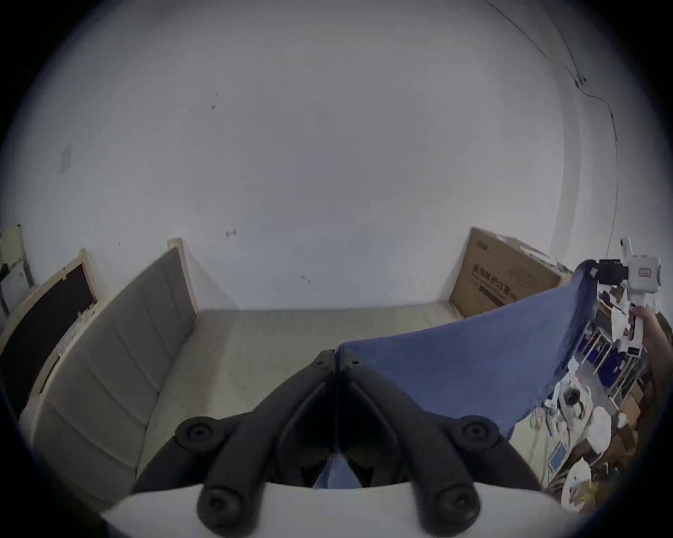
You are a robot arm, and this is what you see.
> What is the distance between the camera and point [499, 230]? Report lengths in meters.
around 1.003 m
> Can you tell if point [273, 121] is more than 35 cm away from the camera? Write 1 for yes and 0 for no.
1
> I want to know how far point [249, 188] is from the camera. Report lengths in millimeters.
around 704 mm
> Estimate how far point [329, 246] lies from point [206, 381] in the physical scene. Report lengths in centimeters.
around 74.0 cm
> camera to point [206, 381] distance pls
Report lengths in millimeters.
around 534 mm
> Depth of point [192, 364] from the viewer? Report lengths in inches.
around 22.9 in
